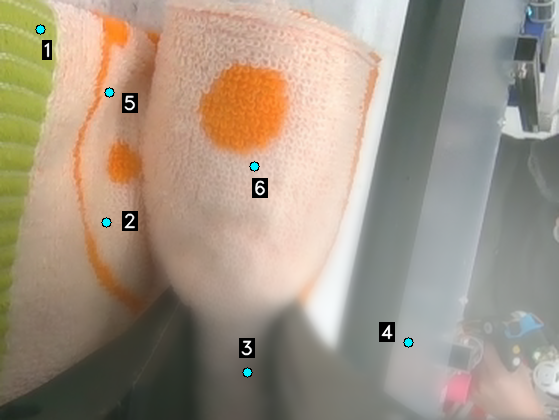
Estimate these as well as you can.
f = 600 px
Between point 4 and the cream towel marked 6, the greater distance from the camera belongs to point 4.
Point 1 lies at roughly 10 cm from the camera.
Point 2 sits 12 cm from the camera.
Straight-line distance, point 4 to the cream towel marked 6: 41 cm.
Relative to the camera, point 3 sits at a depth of 12 cm.
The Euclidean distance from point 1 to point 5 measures 2 cm.
